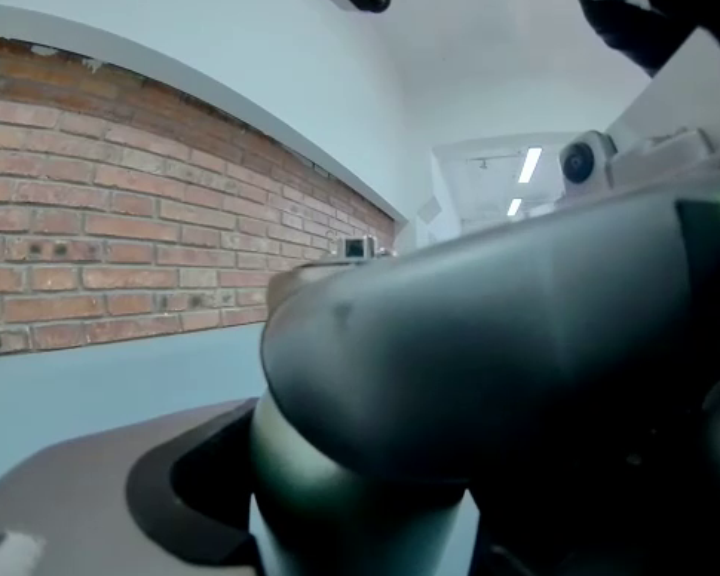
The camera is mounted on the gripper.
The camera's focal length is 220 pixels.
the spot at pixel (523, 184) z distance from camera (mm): 3392
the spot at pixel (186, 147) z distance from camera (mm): 462
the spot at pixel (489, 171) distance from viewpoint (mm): 3167
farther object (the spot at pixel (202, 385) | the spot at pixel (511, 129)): spot at pixel (511, 129)
